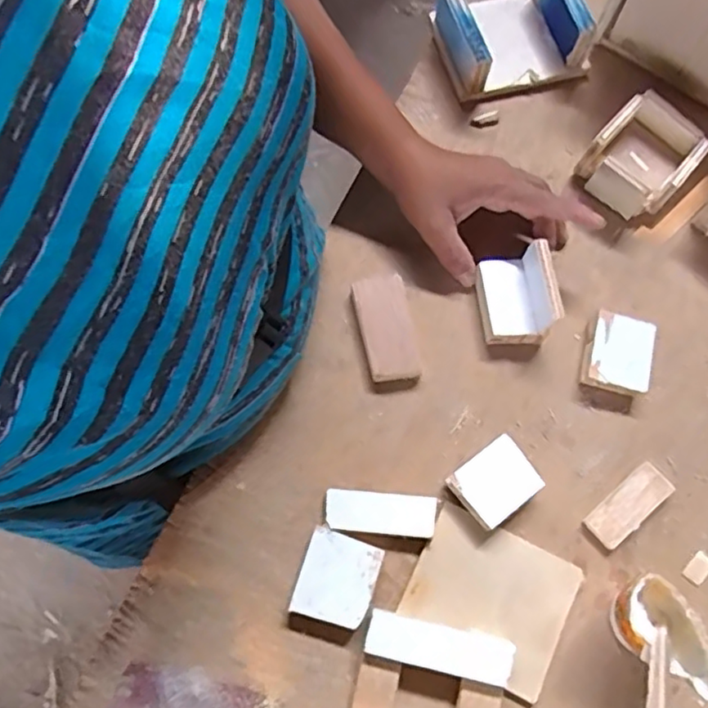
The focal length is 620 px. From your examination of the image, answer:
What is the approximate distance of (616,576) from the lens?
0.42m

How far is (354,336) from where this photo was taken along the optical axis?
18.62 inches

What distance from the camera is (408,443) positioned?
452 mm

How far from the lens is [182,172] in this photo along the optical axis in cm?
25.8

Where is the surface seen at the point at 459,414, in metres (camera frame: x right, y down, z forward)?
(0.077, 0.044, 0.456)

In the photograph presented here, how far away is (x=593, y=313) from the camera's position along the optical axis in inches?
18.85

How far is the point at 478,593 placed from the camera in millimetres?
414

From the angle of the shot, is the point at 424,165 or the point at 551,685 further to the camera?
the point at 424,165

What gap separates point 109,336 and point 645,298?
403 mm

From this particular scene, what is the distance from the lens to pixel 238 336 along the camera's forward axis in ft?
1.02

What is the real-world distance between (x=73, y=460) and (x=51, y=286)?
7.8cm

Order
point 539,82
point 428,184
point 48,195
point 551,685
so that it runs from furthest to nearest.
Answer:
point 539,82
point 428,184
point 551,685
point 48,195

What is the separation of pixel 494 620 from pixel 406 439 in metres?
0.13

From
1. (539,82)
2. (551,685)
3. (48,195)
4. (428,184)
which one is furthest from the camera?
(539,82)

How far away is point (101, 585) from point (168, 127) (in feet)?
3.68

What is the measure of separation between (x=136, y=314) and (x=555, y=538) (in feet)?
1.07

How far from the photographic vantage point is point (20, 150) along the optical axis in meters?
0.20

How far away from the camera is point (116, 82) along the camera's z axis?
221mm

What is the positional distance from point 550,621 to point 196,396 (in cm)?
27.9

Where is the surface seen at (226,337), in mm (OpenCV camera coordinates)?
(-62, -8, 303)

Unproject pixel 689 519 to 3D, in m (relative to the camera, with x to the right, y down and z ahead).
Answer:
(0.235, 0.116, 0.436)

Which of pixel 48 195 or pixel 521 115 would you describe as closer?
pixel 48 195

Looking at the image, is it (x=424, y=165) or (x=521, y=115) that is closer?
(x=424, y=165)
